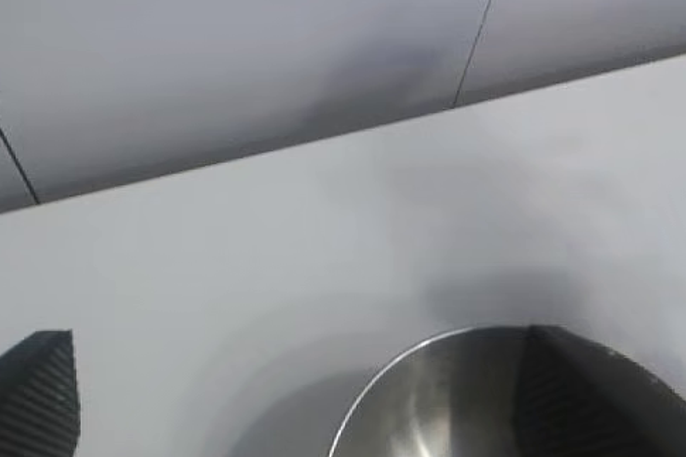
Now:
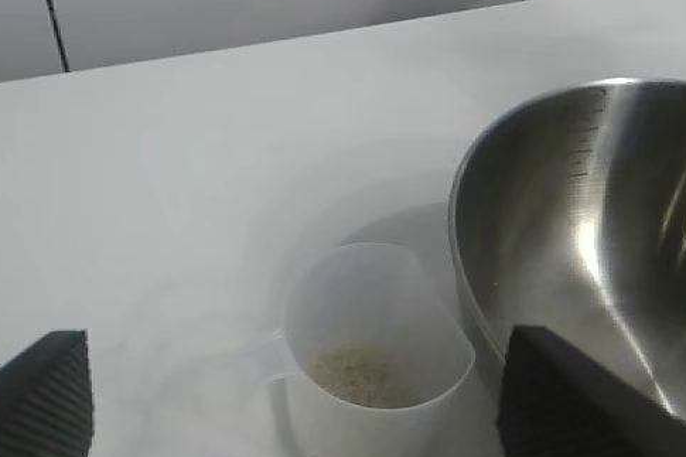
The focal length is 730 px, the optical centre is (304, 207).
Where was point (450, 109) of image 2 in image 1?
[364, 255]
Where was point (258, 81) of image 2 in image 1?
[192, 218]
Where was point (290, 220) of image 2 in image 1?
[207, 389]
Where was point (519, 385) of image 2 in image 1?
on the gripper
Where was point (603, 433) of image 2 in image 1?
on the gripper
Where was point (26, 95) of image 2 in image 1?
out of view
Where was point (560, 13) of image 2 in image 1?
[487, 127]
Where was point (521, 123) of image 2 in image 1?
[385, 380]
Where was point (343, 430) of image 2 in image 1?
out of view
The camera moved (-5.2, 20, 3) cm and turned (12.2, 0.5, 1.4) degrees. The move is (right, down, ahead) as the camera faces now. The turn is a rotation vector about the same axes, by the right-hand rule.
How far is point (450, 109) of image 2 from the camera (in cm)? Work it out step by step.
Same point in image 1: (364, 255)
Lens distortion: small
Without the rotation = (364, 255) rotated by (-12.2, -0.5, -1.4) degrees = (363, 414)
Disparity in y = 414 − 109 = 305 px
Pixels from centre = 414 − 207 = 207 px
Depth = (focal length × move down − pixels from centre × move ahead) / disparity = (730 × 20 − 207 × 3) / 305 = (14600 − 621) / 305 = 13979 / 305 = 45.8 cm
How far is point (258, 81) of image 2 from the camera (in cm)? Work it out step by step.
Same point in image 1: (192, 218)
Lens distortion: small
Without the rotation = (192, 218) rotated by (-12.2, -0.5, -1.4) degrees = (185, 379)
Disparity in y = 379 − 81 = 298 px
Pixels from centre = 379 − 207 = 172 px
Depth = (focal length × move down − pixels from centre × move ahead) / disparity = (730 × 20 − 172 × 3) / 298 = (14600 − 516) / 298 = 14084 / 298 = 47.3 cm
